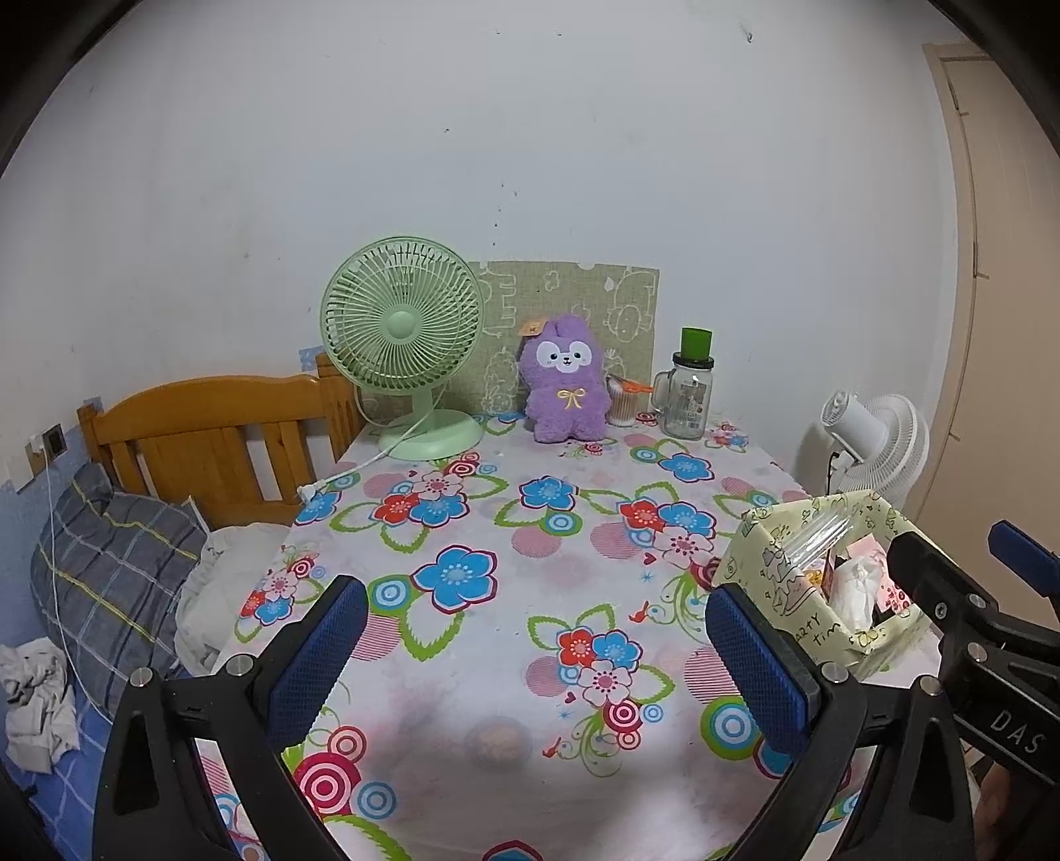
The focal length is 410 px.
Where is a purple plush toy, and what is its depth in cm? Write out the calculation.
Position in the image: (561, 363)
Endpoints: (528, 385), (603, 374)
Size in pixels = √((603 − 528)² + (385 − 374)²) = 76 px
True size ≈ 12.4 cm
Depth = focal length × true size ÷ size in pixels = 410 × 12.4 ÷ 76 = 66.9 cm
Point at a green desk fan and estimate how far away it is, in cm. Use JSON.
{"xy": [403, 306], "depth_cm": 45.5}
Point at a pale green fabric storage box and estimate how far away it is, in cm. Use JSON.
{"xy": [793, 605], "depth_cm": 23.0}
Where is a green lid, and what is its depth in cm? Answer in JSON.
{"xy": [693, 339], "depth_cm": 60.3}
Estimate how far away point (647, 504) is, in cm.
49.2
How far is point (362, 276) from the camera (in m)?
0.43
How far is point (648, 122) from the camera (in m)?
0.53
